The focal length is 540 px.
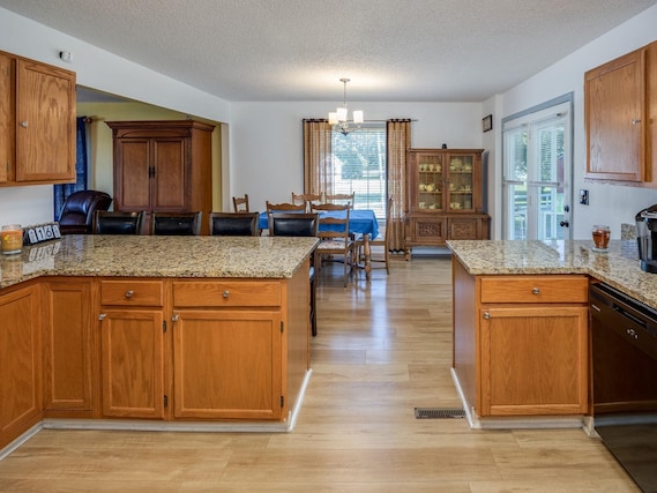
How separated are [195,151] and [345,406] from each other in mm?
4864

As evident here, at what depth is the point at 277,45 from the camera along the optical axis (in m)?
4.43

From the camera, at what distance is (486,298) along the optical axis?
8.38 ft

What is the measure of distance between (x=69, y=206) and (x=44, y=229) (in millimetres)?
4037

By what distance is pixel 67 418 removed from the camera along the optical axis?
8.74 ft

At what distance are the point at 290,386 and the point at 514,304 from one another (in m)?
1.17

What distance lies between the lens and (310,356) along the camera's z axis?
3.66 metres

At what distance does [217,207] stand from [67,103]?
4922mm

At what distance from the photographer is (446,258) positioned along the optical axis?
8.12 m

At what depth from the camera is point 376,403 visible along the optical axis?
9.85 feet

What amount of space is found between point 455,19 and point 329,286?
333 centimetres

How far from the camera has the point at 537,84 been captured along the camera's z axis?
5.69m

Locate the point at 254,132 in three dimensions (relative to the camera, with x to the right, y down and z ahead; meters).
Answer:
(-1.11, -1.73, 8.13)

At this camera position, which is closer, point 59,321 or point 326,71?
point 59,321

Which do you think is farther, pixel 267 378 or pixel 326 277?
pixel 326 277

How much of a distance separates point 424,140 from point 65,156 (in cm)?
586

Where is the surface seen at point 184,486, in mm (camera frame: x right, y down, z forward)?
(-587, 978, 2195)

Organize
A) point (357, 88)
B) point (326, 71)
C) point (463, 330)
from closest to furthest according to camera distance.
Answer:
point (463, 330)
point (326, 71)
point (357, 88)

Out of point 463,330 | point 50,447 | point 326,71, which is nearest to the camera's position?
point 50,447

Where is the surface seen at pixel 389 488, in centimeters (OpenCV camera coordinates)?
(25, 97, 216)

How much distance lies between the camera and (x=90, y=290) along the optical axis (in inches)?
102

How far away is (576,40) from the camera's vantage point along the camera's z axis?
430 cm

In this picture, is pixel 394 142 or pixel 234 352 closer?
pixel 234 352
